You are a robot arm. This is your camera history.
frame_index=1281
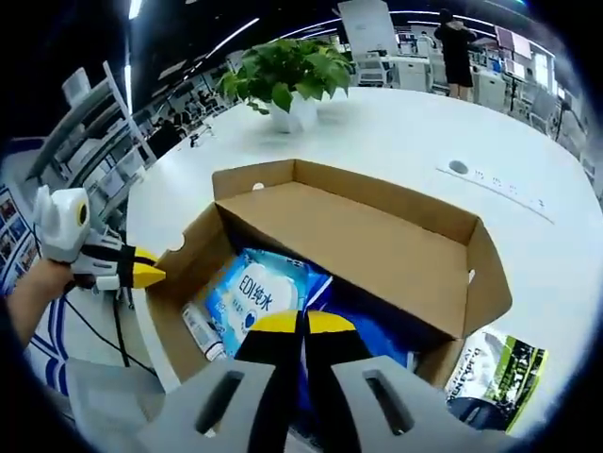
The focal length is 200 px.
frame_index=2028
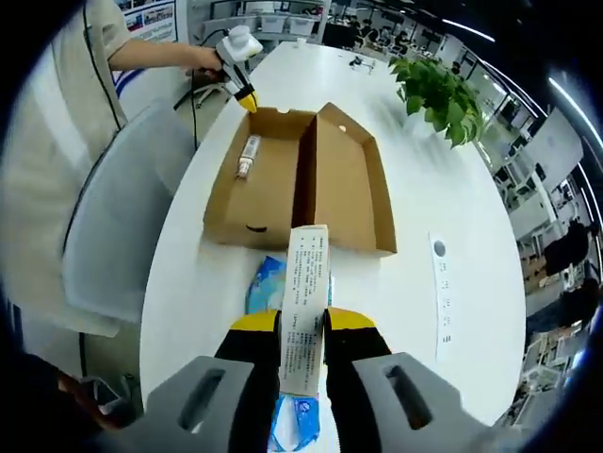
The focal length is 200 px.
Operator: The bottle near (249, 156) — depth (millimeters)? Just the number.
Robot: 384
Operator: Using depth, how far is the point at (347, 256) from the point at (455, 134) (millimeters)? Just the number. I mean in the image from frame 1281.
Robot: 471
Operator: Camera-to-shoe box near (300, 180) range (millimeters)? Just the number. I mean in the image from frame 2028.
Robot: 407
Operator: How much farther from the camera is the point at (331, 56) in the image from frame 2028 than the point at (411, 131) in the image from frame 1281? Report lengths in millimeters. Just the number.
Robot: 558
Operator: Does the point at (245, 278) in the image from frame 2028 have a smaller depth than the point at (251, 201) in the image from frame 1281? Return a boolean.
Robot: False
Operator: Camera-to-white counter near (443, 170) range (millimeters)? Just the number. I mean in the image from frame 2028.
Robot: 526
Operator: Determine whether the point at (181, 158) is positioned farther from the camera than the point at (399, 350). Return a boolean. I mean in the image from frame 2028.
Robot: True
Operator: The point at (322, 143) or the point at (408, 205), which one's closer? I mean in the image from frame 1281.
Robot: point at (408, 205)
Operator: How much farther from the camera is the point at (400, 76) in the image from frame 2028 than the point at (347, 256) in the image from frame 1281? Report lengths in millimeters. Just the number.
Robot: 300
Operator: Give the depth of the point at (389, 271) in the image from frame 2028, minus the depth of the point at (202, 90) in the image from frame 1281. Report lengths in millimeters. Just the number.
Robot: -4285
